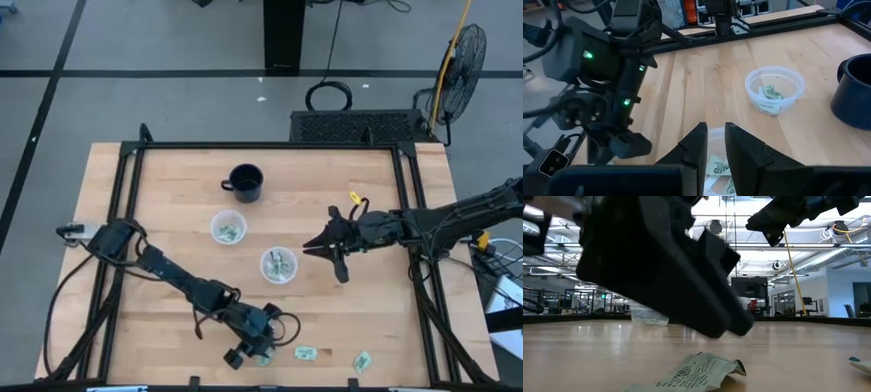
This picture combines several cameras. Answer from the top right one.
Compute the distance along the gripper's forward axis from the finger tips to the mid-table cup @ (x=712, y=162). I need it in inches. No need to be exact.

About 5 inches.

